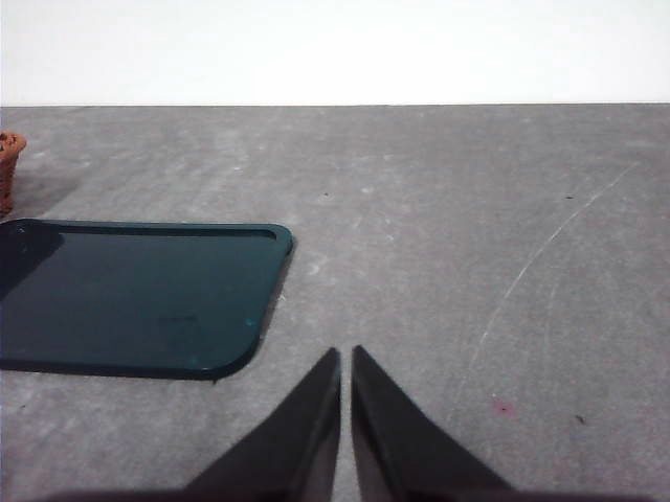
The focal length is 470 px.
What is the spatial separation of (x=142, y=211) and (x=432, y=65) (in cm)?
43.2

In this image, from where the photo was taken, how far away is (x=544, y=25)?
0.61 metres

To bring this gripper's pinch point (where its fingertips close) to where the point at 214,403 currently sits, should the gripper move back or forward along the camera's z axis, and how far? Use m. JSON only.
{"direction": "forward", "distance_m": 0.134}

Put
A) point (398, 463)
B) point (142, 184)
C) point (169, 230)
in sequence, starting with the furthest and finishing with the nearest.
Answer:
point (142, 184)
point (169, 230)
point (398, 463)

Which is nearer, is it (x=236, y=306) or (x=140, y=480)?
(x=140, y=480)

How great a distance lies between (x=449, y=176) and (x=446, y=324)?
22.5 centimetres

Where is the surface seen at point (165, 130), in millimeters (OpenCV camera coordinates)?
(-237, -160, 633)

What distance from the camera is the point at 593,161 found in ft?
1.63

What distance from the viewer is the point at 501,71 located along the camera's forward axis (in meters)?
0.65

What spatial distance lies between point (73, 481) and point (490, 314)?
0.813ft

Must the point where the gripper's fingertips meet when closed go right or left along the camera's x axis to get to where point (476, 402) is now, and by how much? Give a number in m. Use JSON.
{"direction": "right", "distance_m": 0.070}

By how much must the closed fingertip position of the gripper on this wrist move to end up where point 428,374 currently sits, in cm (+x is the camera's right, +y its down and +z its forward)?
(4.7, 4.1, 14.4)

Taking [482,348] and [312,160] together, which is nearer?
[482,348]

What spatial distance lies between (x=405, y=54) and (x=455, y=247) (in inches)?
14.97

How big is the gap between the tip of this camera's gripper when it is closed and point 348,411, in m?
0.14

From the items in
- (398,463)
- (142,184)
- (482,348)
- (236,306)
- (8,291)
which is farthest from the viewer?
(142,184)

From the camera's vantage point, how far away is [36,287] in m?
0.35

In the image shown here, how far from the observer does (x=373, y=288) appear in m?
0.34

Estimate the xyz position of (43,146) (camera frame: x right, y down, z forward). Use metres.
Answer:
(-0.377, -0.129, 0.596)

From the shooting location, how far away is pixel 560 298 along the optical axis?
31.8cm

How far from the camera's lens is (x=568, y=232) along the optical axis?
0.39 metres

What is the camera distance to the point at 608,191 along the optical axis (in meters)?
0.44

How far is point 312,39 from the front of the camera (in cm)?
64.9

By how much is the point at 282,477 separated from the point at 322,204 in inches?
15.09

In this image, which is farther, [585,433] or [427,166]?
[427,166]

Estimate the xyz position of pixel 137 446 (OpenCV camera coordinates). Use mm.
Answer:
(-103, 98, 237)

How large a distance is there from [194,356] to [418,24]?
533 mm
